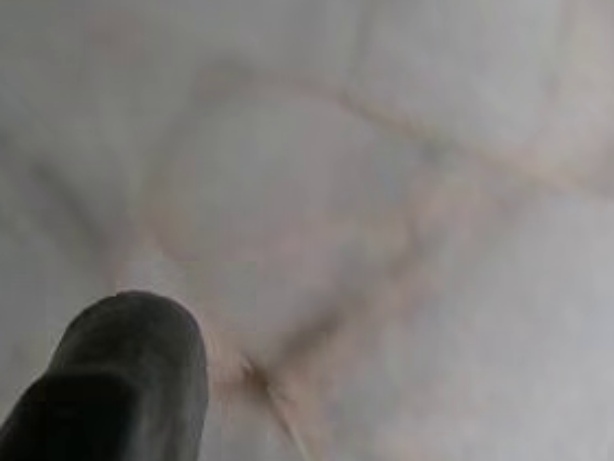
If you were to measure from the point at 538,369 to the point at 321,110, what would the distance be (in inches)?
9.79

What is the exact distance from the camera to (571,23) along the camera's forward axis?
67.3 centimetres

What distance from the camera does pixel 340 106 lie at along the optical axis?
0.666m

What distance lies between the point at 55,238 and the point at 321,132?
21.1cm

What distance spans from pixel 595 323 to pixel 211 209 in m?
0.294

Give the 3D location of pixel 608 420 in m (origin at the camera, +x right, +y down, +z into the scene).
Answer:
(0.219, 0.138, 0.628)

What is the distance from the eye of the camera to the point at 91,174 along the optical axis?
66.3 cm

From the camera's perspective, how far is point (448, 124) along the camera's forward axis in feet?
2.173

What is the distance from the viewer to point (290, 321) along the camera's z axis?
642 mm

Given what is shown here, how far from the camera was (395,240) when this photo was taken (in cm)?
65.0

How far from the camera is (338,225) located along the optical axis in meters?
0.652

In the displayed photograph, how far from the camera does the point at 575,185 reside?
25.75 inches

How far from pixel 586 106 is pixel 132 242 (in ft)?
1.157

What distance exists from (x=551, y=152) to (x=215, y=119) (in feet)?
0.823

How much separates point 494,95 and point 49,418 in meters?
0.629

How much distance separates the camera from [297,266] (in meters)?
0.648

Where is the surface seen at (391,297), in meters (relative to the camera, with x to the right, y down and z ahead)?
(0.062, 0.050, 0.644)

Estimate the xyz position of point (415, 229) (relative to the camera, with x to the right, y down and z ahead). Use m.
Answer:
(0.080, 0.000, 0.651)
